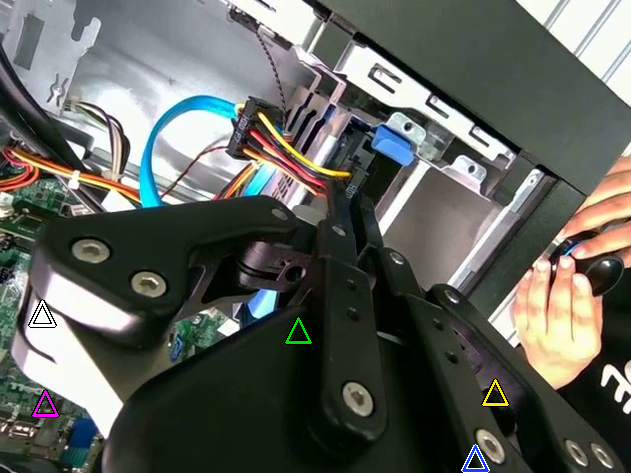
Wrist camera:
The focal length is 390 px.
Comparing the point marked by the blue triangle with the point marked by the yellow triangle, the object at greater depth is the point marked by the yellow triangle.
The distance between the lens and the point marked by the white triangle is 6.9 centimetres.
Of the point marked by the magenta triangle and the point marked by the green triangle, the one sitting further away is the point marked by the magenta triangle.
